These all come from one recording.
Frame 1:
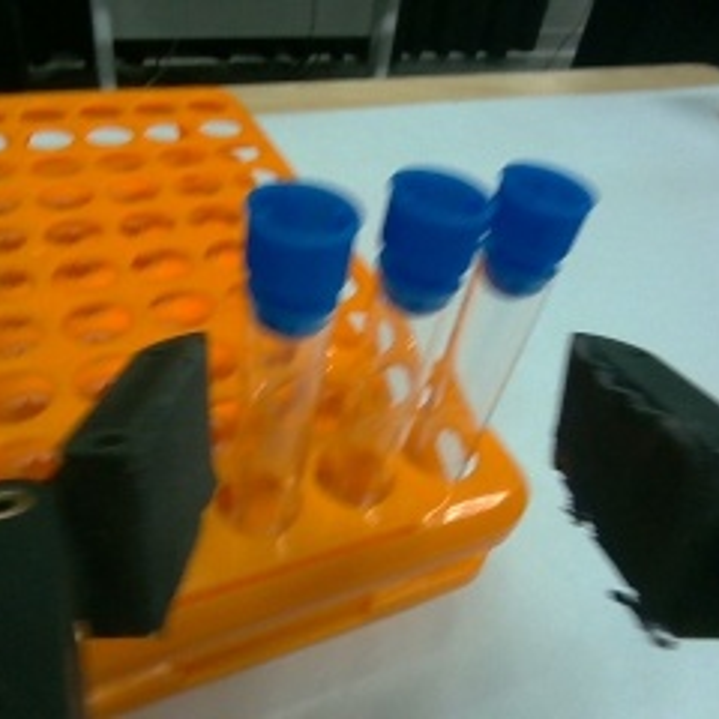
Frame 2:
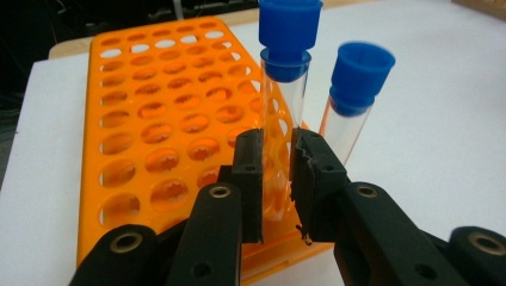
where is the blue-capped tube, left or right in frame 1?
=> right
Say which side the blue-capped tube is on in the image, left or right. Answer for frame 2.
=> right
